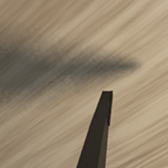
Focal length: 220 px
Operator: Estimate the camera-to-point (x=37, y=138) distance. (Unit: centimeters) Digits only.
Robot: 28.7
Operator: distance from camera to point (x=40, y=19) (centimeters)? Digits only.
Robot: 19.7
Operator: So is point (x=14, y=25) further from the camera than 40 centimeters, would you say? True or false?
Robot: False.
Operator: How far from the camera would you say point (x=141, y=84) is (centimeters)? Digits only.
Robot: 22.2
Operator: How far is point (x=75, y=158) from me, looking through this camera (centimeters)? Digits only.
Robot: 30.2
